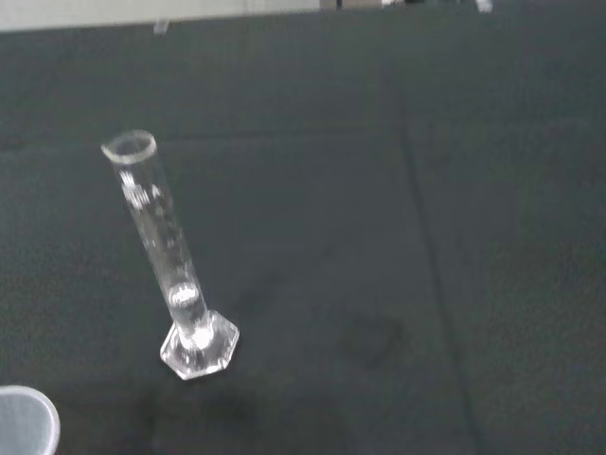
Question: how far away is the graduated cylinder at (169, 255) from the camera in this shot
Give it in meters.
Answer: 0.373

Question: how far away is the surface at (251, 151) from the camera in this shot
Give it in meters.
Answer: 0.650

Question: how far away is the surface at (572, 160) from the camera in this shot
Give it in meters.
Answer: 0.596

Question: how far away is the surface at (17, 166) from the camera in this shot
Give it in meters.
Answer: 0.661

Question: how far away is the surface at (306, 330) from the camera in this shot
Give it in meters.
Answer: 0.464

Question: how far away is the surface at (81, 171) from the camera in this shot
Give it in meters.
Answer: 0.646

